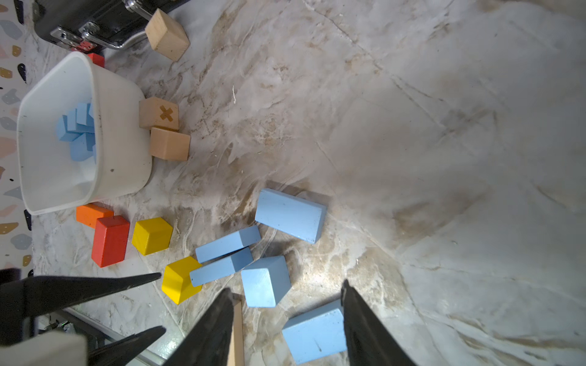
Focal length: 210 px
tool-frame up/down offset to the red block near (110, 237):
Down: 10.6 cm.
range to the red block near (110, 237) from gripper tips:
31.6 cm.
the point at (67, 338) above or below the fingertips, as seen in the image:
Below.
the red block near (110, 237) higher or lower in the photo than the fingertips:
Higher.
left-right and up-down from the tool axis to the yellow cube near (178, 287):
Left: 11.7 cm, down: 10.2 cm.
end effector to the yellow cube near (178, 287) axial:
8.3 cm.
